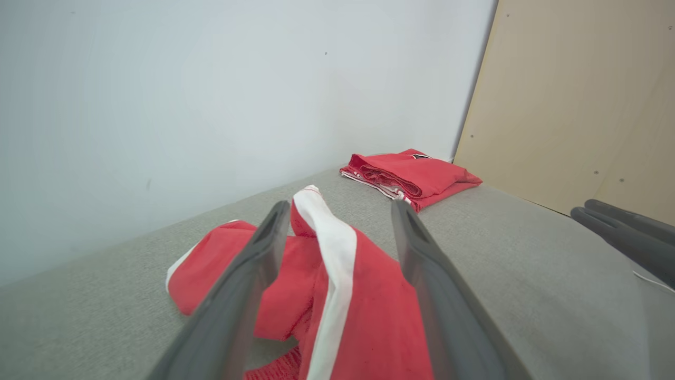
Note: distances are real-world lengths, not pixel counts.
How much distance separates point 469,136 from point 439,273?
1.216 meters

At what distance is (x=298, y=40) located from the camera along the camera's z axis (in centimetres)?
50.7

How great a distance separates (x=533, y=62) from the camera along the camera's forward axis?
85.7 cm

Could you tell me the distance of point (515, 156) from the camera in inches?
39.03

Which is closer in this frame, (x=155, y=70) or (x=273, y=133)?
(x=155, y=70)

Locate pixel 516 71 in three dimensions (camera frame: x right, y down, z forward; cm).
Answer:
(65.4, -47.6, 90.8)

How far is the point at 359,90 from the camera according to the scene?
0.679m

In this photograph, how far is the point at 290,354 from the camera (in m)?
0.188

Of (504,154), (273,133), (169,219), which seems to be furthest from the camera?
(504,154)

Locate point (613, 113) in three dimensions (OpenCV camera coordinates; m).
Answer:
(0.850, -0.270, 0.738)

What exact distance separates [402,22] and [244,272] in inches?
32.66

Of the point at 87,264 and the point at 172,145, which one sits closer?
the point at 87,264

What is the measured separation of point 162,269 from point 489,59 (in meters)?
1.215

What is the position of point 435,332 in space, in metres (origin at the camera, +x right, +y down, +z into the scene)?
(0.026, 0.034, 0.066)

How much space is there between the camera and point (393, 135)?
872mm

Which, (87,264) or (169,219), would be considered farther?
(169,219)

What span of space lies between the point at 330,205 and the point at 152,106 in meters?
0.312

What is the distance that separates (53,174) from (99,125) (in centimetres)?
9.0

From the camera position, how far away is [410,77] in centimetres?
81.1

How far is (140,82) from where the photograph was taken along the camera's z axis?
359mm

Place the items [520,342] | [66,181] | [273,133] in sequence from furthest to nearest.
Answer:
[273,133] → [66,181] → [520,342]

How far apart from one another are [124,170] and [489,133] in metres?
1.183

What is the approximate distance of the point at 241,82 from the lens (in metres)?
0.461
